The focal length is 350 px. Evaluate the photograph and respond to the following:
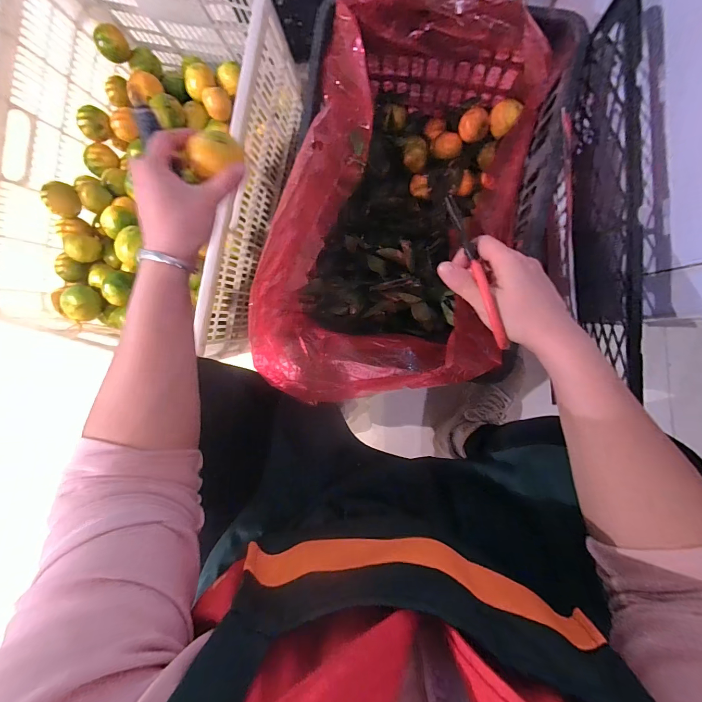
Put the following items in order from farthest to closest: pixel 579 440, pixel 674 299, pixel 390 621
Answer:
pixel 674 299, pixel 579 440, pixel 390 621

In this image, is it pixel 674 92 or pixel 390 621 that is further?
pixel 674 92

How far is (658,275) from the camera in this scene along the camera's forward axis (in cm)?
44.2

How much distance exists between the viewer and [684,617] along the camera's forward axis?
0.218m

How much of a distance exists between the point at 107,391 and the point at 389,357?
0.328m

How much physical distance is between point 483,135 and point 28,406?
5.012ft

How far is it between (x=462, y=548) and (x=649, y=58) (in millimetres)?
614

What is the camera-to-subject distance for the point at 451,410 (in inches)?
29.87

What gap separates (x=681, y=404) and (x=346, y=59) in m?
0.917

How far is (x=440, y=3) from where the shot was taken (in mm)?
440

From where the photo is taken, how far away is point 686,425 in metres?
0.748

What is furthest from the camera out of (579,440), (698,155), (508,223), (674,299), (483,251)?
(508,223)

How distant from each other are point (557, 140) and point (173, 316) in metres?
0.520

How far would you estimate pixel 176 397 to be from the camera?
32.0 cm

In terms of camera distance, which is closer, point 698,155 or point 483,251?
point 483,251

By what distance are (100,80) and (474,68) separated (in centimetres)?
69.7

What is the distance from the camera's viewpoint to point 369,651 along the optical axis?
167 mm

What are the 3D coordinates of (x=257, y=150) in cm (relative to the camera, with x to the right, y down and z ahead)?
(-15.7, -33.7, 57.9)

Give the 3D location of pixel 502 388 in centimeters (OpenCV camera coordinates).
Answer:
(32.1, 8.0, 73.0)

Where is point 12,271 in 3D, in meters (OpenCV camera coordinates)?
(-0.599, -0.141, 0.610)

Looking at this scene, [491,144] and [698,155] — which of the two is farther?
[491,144]

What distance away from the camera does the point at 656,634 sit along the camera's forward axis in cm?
22.2

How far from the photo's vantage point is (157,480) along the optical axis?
300 mm
